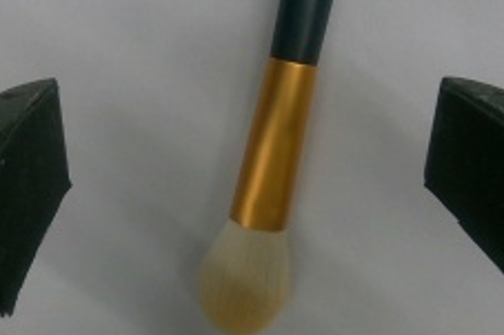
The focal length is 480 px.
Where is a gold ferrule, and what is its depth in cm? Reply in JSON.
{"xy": [280, 123], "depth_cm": 12.5}
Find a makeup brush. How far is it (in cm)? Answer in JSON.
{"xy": [243, 269], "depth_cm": 13.1}
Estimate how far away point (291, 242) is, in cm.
14.3
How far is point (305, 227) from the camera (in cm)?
14.2
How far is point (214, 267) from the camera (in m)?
0.138
